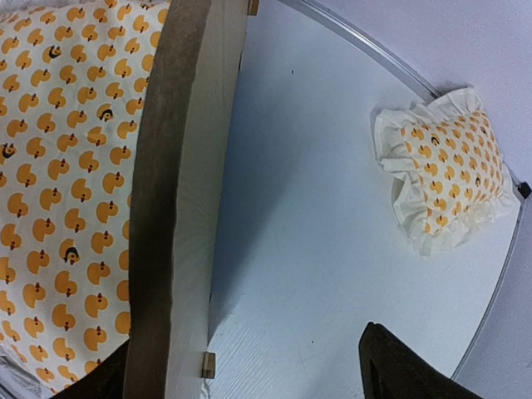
In the pointing direction, the distance still to close between the jaws and the white ruffle is 30.6 centimetres.
Distance from the fingertips to the small matching pillow at (x=438, y=147): 31.2 centimetres.
For a straight-on approach to the white ruffle, shift the end effector 30.3 centimetres right and 7.2 centimetres up.
